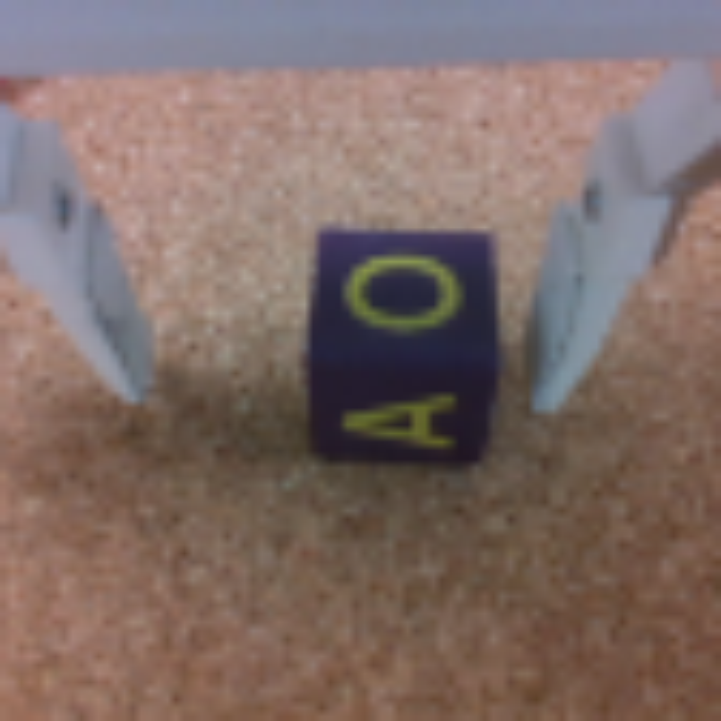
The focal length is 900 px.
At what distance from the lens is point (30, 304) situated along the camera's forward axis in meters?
0.20

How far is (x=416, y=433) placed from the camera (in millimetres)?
173

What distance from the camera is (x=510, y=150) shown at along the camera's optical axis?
23.2cm

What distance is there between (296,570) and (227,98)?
0.14 metres

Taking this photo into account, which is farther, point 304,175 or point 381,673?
point 304,175

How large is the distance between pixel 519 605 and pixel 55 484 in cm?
9.0

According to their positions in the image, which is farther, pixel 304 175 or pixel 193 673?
pixel 304 175

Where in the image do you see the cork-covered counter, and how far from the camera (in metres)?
(261, 562), 0.166 metres

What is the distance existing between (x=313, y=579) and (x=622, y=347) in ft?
0.28

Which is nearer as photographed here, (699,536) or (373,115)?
(699,536)

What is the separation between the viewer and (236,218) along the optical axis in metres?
0.22

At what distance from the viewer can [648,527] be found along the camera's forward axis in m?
0.17

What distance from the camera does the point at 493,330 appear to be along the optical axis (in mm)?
157

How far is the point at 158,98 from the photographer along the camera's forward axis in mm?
242

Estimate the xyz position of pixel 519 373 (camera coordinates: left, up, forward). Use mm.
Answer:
(-32, -2, 190)

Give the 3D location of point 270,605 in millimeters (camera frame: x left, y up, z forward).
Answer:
(18, -43, 161)

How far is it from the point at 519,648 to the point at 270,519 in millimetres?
51

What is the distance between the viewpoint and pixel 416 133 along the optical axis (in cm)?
23.6
